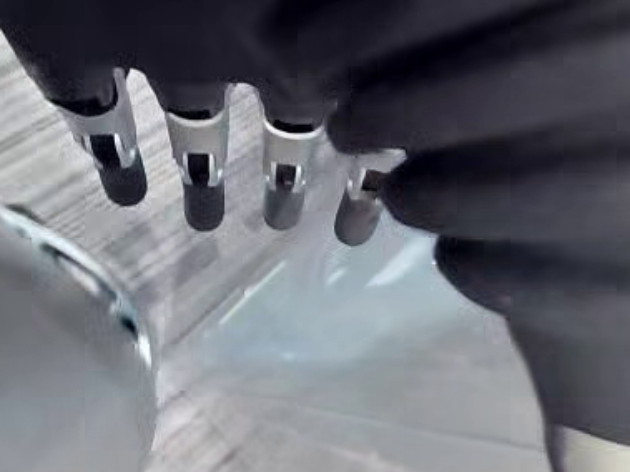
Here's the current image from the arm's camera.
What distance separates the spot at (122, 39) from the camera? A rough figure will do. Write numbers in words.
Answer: seventy-one millimetres
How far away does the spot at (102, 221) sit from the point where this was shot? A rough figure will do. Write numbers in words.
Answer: five hundred seventy-nine millimetres
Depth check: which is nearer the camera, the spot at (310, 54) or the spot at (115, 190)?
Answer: the spot at (310, 54)
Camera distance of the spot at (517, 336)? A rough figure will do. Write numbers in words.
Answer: sixty-nine millimetres
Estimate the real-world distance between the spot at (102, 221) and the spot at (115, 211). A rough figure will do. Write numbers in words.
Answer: nineteen millimetres
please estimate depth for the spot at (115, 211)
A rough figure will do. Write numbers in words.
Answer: five hundred eighty-eight millimetres
